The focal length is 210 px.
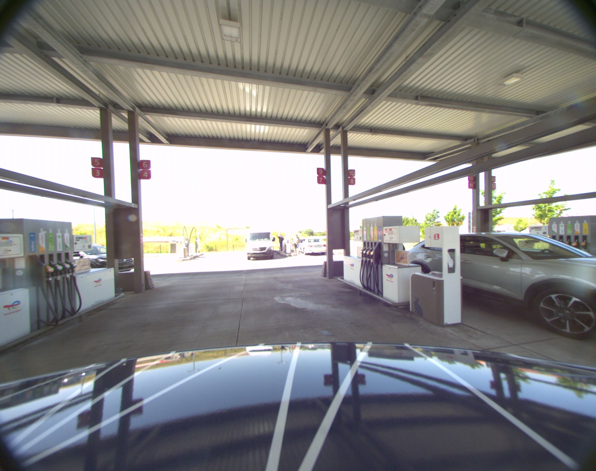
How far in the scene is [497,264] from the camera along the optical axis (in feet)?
12.5

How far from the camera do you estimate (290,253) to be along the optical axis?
17682mm

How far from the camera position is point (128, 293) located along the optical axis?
6670 mm

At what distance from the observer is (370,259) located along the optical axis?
200 inches

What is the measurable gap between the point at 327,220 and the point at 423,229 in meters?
33.5

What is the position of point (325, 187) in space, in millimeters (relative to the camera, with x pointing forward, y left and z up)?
(7691, -954, 1852)

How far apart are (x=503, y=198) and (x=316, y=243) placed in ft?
63.6

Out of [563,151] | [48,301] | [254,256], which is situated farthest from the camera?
[254,256]

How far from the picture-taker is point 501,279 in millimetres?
3709

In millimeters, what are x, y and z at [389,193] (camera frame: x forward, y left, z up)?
(4176, -1798, 890)

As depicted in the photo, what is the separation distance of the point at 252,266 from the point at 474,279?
35.1ft

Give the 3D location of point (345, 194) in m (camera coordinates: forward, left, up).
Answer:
(7.76, -1.71, 1.60)

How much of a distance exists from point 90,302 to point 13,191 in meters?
2.66

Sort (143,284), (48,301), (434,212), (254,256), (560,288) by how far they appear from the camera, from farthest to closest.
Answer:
(434,212) > (254,256) > (143,284) > (48,301) > (560,288)

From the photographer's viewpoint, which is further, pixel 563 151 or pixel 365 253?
pixel 365 253

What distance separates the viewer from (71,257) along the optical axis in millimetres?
4290

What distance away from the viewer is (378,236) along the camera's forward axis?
483 cm

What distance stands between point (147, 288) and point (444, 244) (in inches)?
324

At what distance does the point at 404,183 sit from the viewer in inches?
150

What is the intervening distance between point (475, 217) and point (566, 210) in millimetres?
19171

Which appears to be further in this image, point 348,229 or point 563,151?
point 348,229

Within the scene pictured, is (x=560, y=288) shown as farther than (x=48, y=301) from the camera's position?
No

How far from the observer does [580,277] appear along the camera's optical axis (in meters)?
2.90
